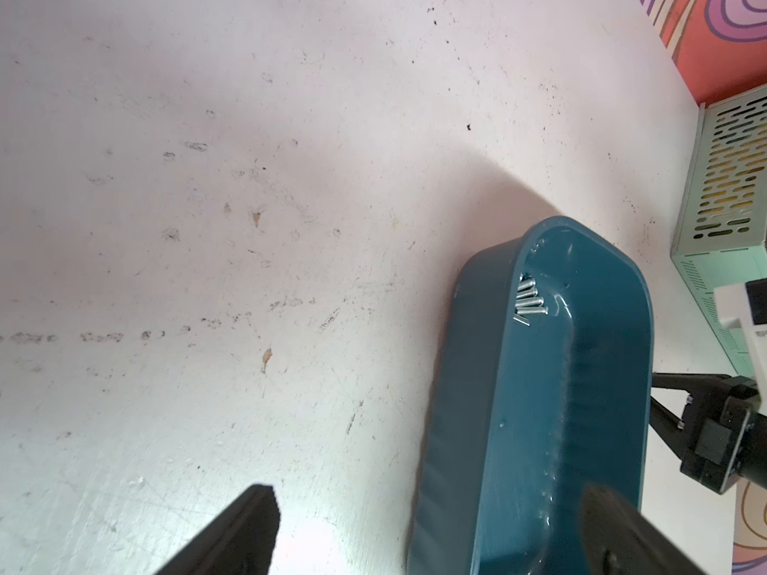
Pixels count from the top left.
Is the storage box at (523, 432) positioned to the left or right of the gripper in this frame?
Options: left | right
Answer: right
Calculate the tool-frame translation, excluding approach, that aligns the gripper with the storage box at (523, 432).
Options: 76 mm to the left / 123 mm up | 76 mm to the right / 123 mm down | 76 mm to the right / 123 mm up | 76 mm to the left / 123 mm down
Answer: 76 mm to the right / 123 mm down
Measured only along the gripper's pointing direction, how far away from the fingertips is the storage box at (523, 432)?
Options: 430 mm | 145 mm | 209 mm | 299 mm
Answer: 145 mm
